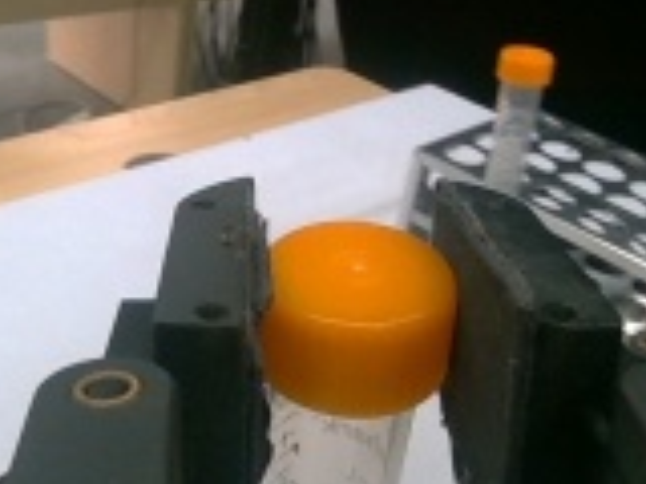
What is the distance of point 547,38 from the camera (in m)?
1.284

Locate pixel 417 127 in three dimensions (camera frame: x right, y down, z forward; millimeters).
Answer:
(65, -80, 617)

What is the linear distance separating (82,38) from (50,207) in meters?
1.859

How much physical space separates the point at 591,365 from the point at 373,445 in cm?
3.1

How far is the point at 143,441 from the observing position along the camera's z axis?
2.54 inches

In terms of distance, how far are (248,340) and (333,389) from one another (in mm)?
17

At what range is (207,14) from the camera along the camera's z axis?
6.158 ft

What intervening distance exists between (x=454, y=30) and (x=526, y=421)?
138.4 centimetres

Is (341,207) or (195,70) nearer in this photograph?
(341,207)

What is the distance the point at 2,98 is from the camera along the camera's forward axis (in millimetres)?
2116

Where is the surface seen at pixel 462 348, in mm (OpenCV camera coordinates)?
(15, 12, 96)

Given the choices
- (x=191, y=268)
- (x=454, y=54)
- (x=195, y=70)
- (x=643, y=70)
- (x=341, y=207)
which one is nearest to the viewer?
(x=191, y=268)

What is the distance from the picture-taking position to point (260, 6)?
1581 millimetres

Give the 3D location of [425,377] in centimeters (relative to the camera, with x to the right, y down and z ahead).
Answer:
(1.1, 1.5, 9.7)

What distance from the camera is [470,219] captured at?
10.0 cm

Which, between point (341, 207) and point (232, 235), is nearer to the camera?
point (232, 235)

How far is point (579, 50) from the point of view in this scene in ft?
4.101

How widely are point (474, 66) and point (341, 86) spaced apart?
73.6 centimetres

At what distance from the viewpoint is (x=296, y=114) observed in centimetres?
64.9

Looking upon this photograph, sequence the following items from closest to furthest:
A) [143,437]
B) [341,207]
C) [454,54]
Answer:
1. [143,437]
2. [341,207]
3. [454,54]

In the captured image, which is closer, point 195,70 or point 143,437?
point 143,437

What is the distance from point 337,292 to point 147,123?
52.4 cm

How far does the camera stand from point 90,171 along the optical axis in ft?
1.725
